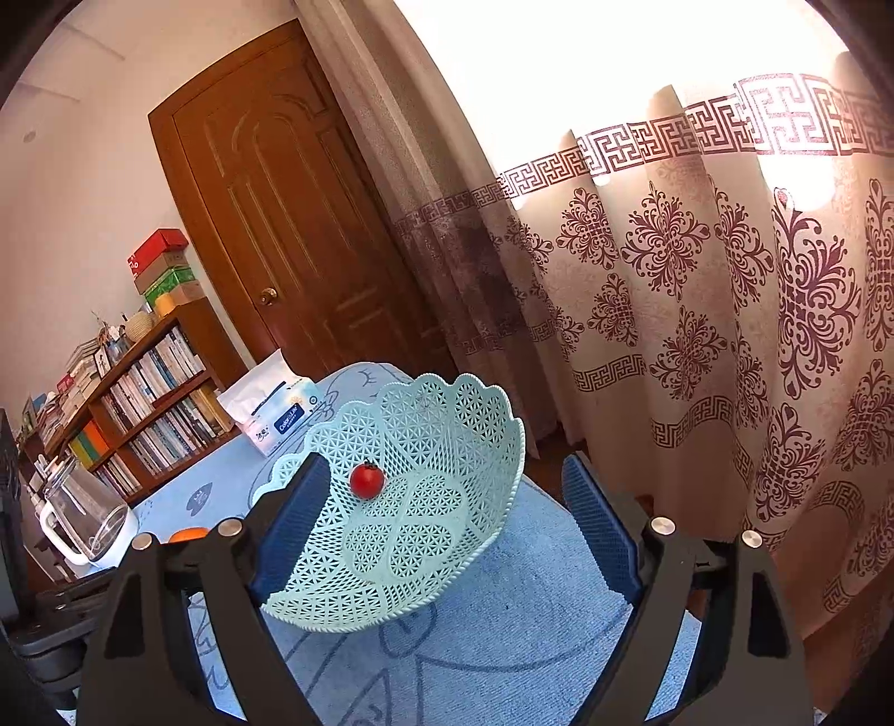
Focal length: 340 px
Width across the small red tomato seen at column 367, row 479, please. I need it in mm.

Just about 28 mm.

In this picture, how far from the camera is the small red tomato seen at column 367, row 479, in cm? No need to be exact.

Close to 26 cm.

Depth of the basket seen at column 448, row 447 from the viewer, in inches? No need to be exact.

Its depth is about 11 in.

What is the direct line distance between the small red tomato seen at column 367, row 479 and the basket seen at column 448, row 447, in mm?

They're about 70 mm apart.

